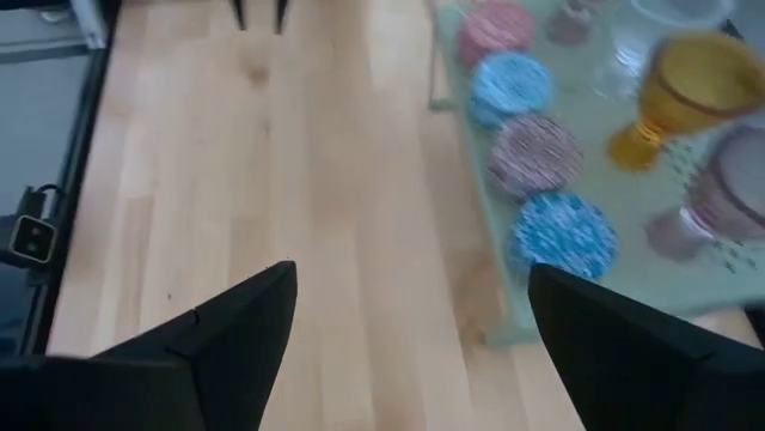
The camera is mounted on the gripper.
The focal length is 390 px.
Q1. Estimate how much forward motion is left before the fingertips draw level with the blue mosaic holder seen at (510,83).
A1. Close to 21.1 cm.

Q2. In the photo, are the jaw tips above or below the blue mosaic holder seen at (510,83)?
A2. The jaw tips appear below the blue mosaic holder seen at (510,83) in the photo.

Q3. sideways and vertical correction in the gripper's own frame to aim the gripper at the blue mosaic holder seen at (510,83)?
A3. To center the blue mosaic holder seen at (510,83) on the tool axis, the gripper moves 8.6 cm right and 4.6 cm up.

